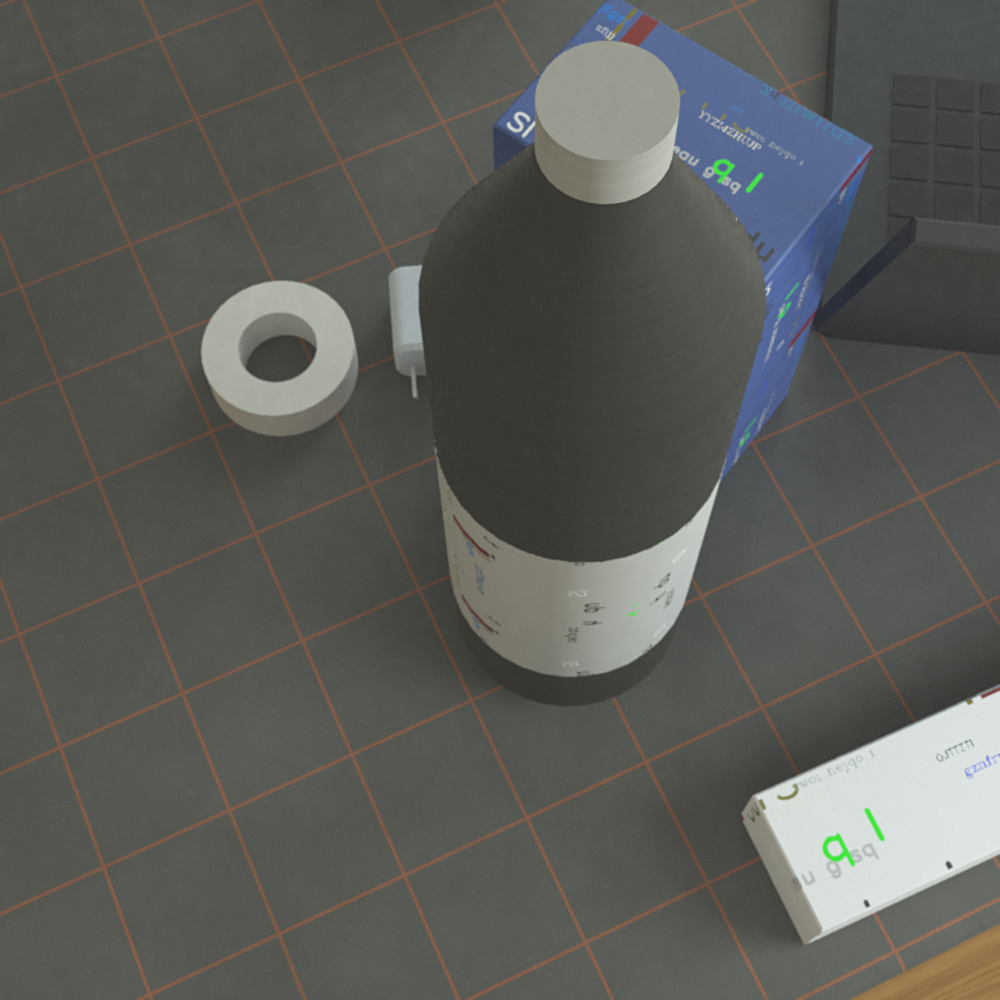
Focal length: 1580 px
depth to the bottle at (585, 380): 15 inches
larger camera distance the surface at (446, 418) or the surface at (555, 698): the surface at (555, 698)
3D distance between the bottle at (585, 380) and the surface at (37, 425): 14 inches
the surface at (996, 13) z distance from camera: 28 inches
the surface at (784, 899) distance from viewpoint: 22 inches
depth order the surface at (792, 905) vs the surface at (153, 403) - farther: the surface at (153, 403)
the surface at (784, 899) / the surface at (996, 13) distance: 16 inches
